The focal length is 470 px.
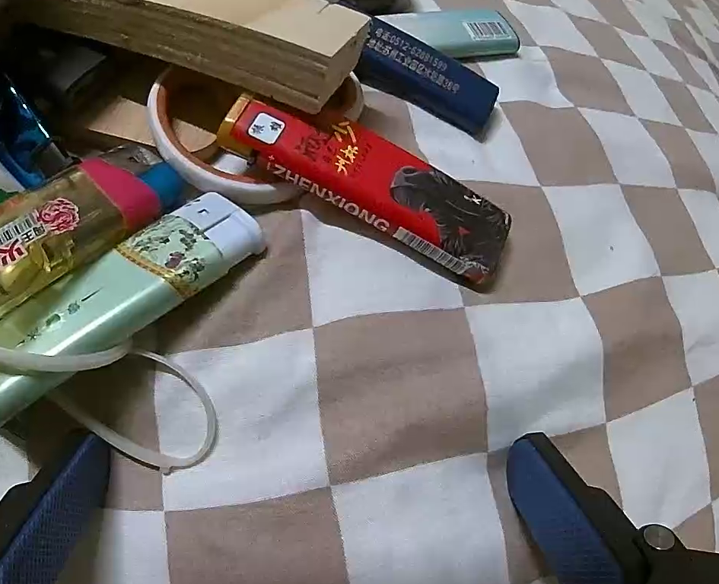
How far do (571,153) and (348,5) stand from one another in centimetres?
10.5

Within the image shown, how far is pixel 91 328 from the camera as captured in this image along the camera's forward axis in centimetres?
8.7

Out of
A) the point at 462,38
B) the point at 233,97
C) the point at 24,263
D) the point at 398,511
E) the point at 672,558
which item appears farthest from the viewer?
the point at 462,38

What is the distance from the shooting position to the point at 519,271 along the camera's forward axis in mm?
135

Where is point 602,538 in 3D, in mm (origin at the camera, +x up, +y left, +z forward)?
(-44, -45, 69)

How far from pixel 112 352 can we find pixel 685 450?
0.568 feet

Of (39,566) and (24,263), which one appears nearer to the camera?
(39,566)

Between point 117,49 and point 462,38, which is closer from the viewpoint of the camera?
point 117,49

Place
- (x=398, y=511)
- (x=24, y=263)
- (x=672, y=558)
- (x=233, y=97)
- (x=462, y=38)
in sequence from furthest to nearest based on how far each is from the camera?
(x=462, y=38), (x=233, y=97), (x=398, y=511), (x=24, y=263), (x=672, y=558)

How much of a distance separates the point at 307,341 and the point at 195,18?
0.09 m

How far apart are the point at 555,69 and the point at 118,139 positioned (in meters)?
0.19

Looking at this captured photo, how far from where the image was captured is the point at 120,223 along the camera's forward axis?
0.10m

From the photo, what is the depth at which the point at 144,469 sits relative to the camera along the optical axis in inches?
3.92

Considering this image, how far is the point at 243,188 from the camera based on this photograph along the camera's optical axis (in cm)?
12.2

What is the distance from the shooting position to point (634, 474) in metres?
0.12

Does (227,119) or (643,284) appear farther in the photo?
(643,284)

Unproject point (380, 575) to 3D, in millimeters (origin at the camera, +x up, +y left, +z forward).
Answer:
(-69, -7, 101)

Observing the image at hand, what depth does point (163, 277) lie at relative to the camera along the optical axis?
3.86 inches

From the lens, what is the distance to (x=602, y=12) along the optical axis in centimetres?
24.3

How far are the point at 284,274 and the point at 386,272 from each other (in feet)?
0.09

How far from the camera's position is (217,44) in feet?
0.36

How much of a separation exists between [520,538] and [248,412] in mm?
79

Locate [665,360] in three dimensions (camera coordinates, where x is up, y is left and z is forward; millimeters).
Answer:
(-22, -103, 133)
